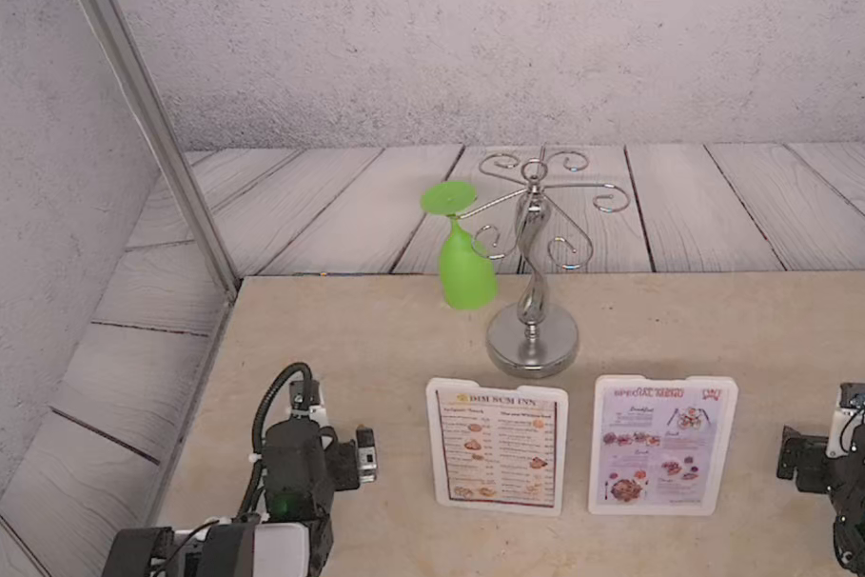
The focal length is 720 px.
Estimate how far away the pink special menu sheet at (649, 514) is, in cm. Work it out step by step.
True size ≈ 16.2 cm
Edges: (587, 513), (711, 515)
Apparent size = √((711 - 587)² + (515 - 513)²) = 124 px
Distance = focal length · true size / apparent size = 720 · 16.2 / 124 = 94.1 cm
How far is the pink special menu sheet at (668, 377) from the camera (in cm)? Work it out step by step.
True size ≈ 16.7 cm
Edges: (597, 374), (739, 380)
Apparent size = √((739 - 597)² + (380 - 374)²) = 142 px
Distance = focal length · true size / apparent size = 720 · 16.7 / 142 = 84.7 cm
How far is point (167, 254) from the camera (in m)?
1.089
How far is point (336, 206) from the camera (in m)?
1.162
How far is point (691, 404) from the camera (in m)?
0.854
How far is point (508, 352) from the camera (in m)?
1.137
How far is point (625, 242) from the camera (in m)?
1.218
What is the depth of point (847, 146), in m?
1.089
